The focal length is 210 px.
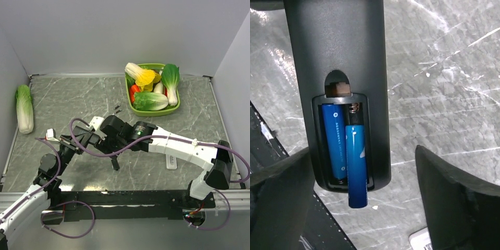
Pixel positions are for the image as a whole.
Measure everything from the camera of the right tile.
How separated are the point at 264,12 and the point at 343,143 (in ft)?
0.890

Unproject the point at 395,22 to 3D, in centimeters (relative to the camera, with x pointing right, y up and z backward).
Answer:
(3.0, 14.9, -29.6)

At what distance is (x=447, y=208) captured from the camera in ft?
0.273

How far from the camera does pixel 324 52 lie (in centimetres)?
9.2

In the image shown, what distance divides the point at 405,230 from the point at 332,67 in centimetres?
37.6

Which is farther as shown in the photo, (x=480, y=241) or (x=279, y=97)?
(x=279, y=97)

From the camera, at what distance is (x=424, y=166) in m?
0.122

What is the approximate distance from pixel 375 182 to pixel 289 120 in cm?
24.1

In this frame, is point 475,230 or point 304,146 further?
point 304,146

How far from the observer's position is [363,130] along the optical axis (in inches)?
4.07

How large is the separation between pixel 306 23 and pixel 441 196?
9.7cm

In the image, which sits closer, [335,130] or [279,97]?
[335,130]

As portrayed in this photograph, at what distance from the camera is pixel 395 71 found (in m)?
0.313

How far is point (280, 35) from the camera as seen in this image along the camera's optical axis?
0.284m

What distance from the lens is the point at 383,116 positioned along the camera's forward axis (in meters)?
0.106

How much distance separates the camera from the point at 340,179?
114 millimetres

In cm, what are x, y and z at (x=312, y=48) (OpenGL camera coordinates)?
(-2.9, 3.5, -9.2)
